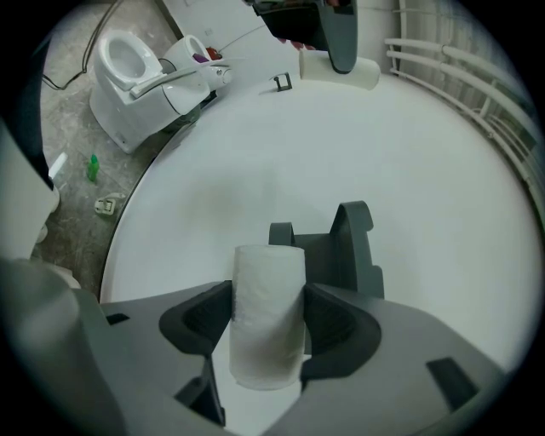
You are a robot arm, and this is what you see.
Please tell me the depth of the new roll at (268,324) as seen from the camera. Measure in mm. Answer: Approximately 74mm.
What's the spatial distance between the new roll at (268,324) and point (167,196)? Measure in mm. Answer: Approximately 522mm.
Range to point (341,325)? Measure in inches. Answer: Approximately 1.9in.
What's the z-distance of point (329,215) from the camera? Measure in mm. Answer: Approximately 190mm.
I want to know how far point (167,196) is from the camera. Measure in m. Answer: Approximately 0.393m.
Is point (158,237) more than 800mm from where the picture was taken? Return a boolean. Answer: False
